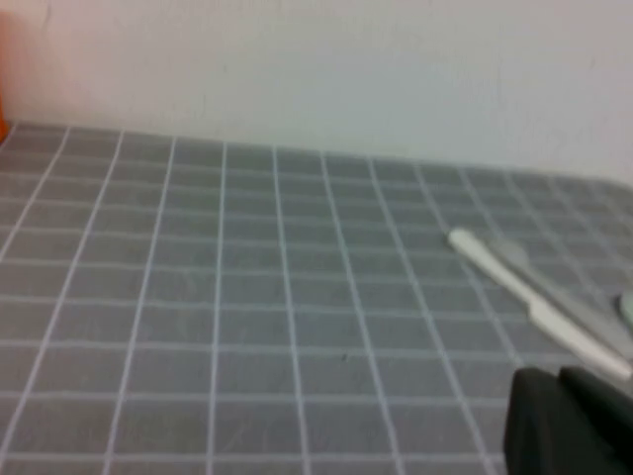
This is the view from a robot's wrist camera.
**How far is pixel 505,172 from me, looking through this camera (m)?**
0.704 meters.

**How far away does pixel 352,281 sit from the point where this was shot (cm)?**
49.1 centimeters.

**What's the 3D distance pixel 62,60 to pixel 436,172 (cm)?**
40.7 centimeters.

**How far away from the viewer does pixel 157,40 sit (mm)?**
587 millimeters.

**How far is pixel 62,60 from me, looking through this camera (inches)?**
23.4 inches.

